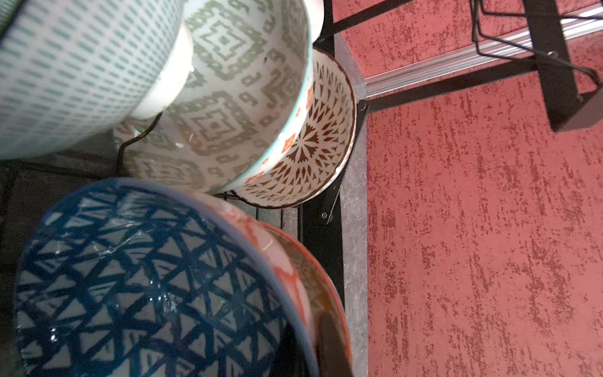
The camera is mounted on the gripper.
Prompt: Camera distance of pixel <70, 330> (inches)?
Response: Somewhere near 4.4 inches.

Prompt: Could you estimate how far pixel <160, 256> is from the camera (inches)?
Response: About 5.0 inches from the camera.

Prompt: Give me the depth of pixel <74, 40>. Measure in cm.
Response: Roughly 5.5 centimetres.

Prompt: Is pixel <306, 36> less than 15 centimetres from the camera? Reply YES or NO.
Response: YES

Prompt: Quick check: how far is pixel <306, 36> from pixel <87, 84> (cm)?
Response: Best guess: 7.9 centimetres.

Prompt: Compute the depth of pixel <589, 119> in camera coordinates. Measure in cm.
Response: Roughly 14.8 centimetres.

